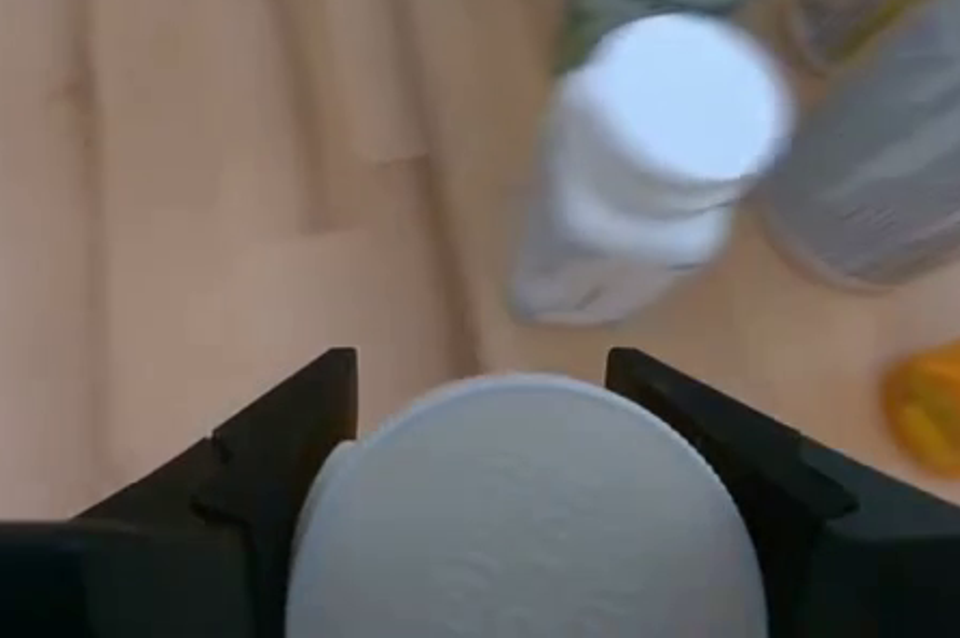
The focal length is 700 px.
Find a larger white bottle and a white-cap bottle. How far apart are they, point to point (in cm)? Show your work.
Larger white bottle: at (958, 145), depth ≈ 15.9 cm
White-cap bottle: at (667, 119), depth ≈ 14.1 cm
Difference across the image ≈ 7.3 cm
Depth difference = 15.9 − 14.1 = 1.8 cm
Distance = √(difference across the image² + depth difference²) = √(7.3² + 1.8²) = 7.5 cm
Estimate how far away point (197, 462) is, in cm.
6.9
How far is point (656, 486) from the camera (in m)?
0.07
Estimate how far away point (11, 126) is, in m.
0.26
